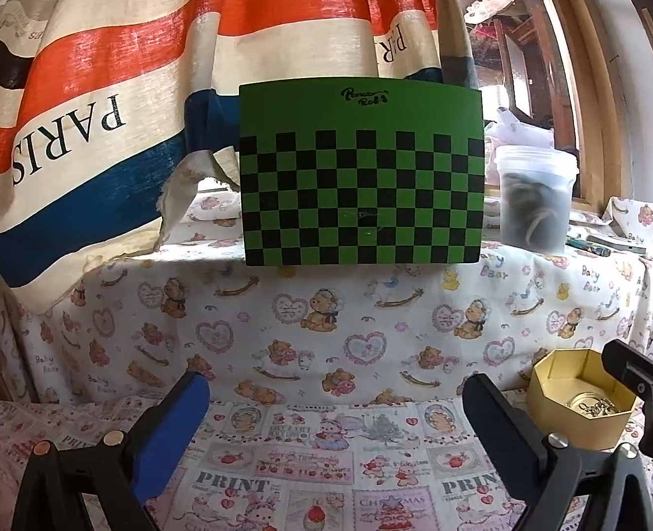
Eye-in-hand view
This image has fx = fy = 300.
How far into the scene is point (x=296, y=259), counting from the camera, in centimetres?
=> 20.6 cm
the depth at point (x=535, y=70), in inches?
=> 26.5 in
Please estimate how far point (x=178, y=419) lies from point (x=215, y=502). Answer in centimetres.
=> 12.4 cm
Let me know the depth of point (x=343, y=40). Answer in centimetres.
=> 25.4 cm
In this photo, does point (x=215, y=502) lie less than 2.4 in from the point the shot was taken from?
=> no
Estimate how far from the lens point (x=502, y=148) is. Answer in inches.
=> 9.7 in
